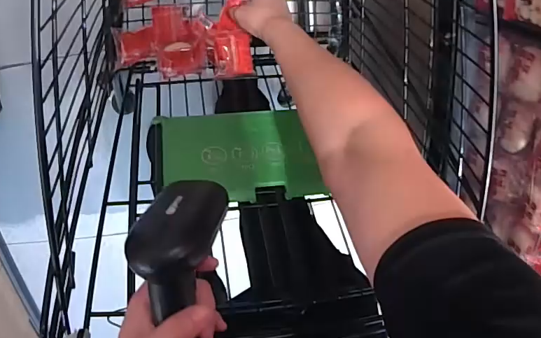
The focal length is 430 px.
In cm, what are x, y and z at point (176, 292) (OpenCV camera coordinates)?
(-6.8, 9.4, 31.1)

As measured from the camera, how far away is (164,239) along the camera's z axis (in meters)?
0.30

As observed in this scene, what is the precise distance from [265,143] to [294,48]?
138mm

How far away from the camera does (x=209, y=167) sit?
53.7cm

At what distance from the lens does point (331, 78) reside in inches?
17.22

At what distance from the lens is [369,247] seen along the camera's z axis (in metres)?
0.31

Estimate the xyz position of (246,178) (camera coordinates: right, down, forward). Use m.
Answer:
(-0.030, 0.012, 0.531)

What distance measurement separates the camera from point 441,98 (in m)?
0.53

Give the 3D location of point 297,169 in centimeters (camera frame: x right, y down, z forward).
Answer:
(3.5, 0.1, 54.8)

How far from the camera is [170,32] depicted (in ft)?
2.10

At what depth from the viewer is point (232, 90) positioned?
1083mm

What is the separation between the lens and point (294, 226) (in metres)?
0.51

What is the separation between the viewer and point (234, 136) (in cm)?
57.5
